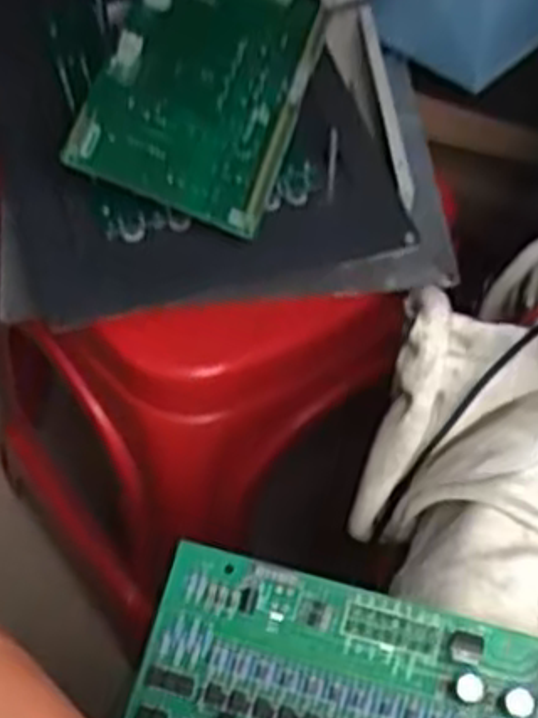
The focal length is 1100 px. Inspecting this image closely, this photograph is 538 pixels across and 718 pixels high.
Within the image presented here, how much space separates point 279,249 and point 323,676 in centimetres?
37.1

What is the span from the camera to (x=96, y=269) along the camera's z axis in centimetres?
67.9

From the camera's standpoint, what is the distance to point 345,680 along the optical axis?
0.35 metres

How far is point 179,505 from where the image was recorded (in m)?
0.82

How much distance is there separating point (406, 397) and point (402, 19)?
41.6 centimetres

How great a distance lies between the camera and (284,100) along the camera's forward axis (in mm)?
684

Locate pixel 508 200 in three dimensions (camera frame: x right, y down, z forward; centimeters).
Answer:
(19.9, -13.1, 93.5)

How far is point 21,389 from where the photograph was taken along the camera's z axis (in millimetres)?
1027

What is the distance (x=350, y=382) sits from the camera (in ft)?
2.48

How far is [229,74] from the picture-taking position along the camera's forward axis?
26.65 inches

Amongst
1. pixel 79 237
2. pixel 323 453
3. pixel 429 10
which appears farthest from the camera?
pixel 323 453

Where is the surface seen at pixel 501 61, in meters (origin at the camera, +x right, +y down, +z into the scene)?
(0.170, -0.217, 0.825)

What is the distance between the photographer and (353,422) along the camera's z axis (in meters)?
0.85

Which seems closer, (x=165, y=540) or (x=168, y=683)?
(x=168, y=683)

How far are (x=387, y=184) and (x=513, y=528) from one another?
12.58 inches

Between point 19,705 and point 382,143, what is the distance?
1.692 ft

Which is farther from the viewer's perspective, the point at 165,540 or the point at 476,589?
the point at 165,540

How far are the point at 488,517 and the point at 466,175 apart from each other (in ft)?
1.81

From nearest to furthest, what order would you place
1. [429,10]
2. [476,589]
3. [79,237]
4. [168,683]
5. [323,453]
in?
[168,683] → [476,589] → [79,237] → [429,10] → [323,453]

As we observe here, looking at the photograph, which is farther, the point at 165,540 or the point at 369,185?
the point at 165,540

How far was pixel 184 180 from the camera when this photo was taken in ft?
2.08

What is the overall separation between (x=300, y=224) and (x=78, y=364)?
0.646ft

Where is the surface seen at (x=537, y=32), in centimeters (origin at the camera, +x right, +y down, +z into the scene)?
(19.0, -23.1, 80.5)
